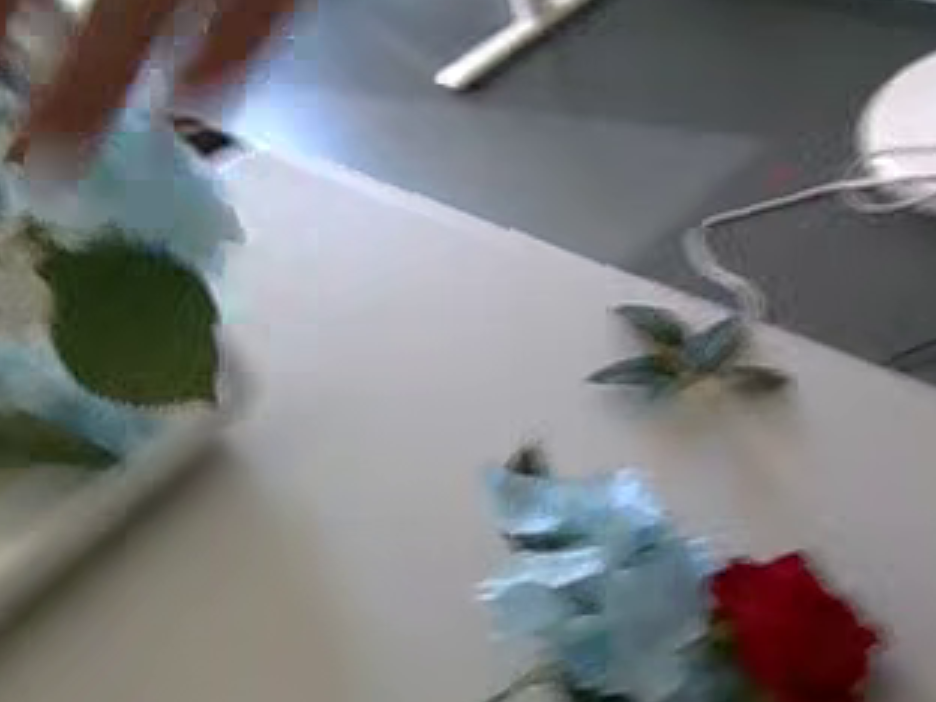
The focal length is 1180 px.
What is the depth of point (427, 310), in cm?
87.4
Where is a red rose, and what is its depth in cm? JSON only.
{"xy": [787, 631], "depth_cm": 52.8}
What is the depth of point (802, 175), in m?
2.199
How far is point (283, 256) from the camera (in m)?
0.977
